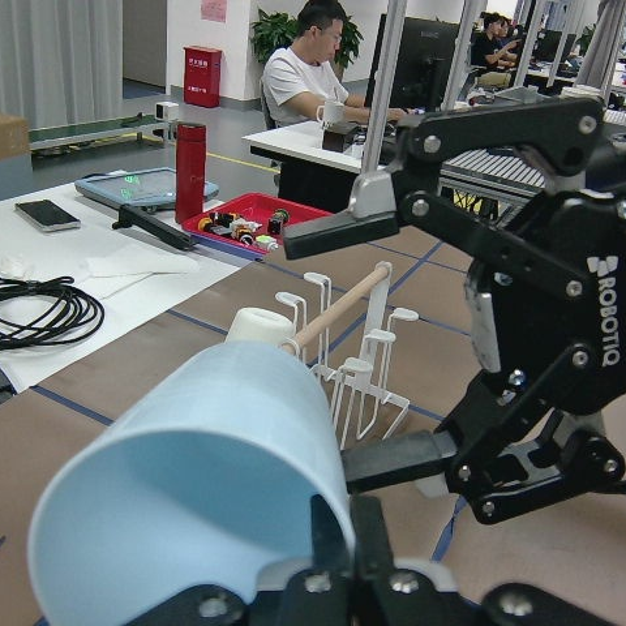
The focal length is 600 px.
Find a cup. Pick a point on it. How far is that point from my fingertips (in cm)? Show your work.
Where the fingertips would meet: at (353, 532), depth ≈ 16.0 cm
Cup: at (189, 494), depth ≈ 18.8 cm
Ahead = object depth − fingertip depth = 18.8 − 16.0 = 2.8 cm
Right of the fingertips ≈ -4.9 cm
Down from the fingertips ≈ -0.2 cm
Total distance = √(ahead² + right² + down²) = √(2.8² + (-4.9)² + (-0.2)²) = 5.6 cm
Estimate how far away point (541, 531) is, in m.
0.599
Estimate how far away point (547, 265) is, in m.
0.190
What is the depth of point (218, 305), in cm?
90.8
